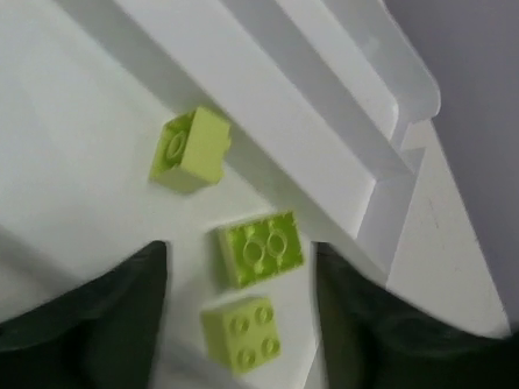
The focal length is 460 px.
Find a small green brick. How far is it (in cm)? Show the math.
Position in the image: (242, 338)
Opposite edges: (234, 301), (249, 371)
Size in the image = √((249 - 234)² + (371 - 301)²) = 72 px
Actual size ≈ 3.3 cm
Depth = focal length × actual size / size in the image = 460 × 3.3 / 72 = 21.1 cm
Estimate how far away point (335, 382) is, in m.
0.108
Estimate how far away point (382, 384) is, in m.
0.068
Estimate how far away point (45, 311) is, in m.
0.088
